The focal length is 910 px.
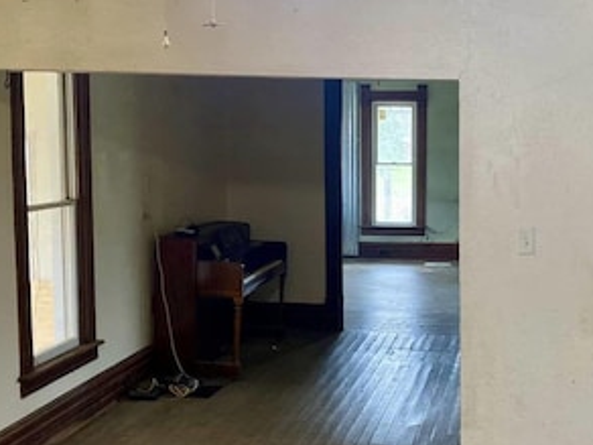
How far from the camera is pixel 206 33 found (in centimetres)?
357

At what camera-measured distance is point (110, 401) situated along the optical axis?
576 cm

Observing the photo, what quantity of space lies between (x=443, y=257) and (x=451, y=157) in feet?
4.33

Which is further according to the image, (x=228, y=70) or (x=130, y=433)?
(x=130, y=433)

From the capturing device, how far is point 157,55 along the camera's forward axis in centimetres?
362

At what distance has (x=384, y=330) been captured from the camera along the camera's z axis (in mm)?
7908

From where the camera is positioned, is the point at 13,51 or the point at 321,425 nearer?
the point at 13,51

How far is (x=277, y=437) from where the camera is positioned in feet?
16.7

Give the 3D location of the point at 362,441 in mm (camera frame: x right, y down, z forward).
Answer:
(364, 1208, 4970)

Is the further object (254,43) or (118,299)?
(118,299)

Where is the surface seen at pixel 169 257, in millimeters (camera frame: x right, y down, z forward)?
(-849, 239, 6362)

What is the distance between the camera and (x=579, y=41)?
10.8 ft

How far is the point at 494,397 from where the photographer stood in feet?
11.4

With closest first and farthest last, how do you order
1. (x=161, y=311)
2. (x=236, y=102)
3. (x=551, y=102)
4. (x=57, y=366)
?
(x=551, y=102) < (x=57, y=366) < (x=161, y=311) < (x=236, y=102)

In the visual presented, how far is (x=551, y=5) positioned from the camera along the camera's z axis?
130 inches

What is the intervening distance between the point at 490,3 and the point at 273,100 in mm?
4632

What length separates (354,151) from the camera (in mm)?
12053

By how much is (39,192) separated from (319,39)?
2.25m

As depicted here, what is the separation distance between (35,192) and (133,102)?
49.0 inches

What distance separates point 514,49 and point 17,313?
9.25ft

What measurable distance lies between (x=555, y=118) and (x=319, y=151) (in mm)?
4546

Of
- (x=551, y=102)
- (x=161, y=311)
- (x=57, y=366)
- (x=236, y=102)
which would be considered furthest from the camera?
(x=236, y=102)

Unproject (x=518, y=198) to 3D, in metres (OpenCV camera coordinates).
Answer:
(0.85, -0.09, 3.40)
